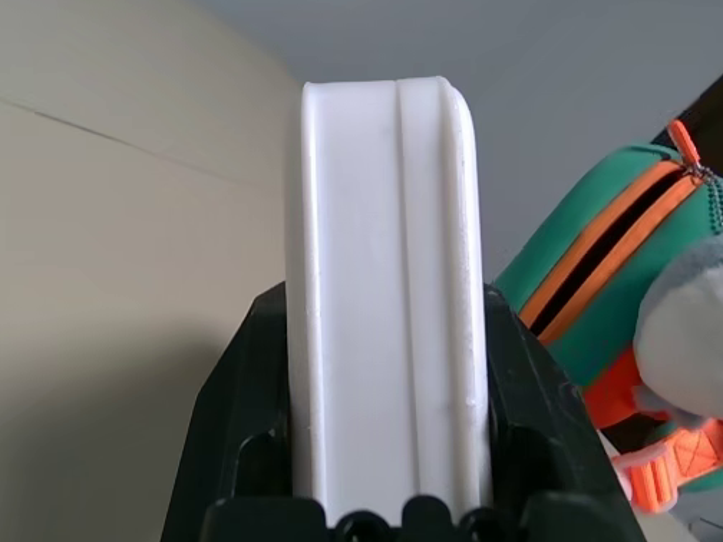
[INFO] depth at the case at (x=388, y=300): 81 mm.
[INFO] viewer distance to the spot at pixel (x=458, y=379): 80 mm.
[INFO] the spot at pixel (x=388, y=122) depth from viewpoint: 86 mm.
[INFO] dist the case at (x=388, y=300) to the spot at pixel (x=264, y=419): 24 mm.
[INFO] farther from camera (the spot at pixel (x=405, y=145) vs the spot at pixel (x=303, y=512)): The spot at pixel (x=405, y=145).
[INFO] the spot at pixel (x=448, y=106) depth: 86 mm.
